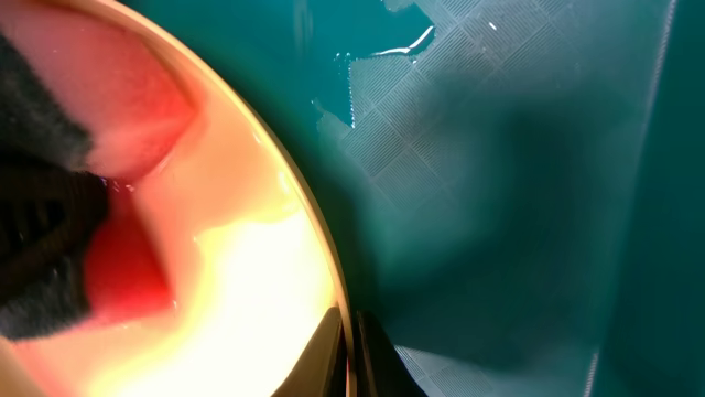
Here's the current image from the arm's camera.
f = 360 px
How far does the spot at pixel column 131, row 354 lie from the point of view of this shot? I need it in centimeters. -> 12.6 cm
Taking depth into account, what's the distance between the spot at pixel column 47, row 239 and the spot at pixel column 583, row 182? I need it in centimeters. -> 13.0 cm
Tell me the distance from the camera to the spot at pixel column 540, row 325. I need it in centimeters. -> 8.7 cm
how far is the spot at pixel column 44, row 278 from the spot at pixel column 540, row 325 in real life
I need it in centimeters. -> 12.6 cm
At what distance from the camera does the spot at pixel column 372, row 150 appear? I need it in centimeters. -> 8.9 cm
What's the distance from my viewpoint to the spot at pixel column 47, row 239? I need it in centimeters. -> 9.1 cm
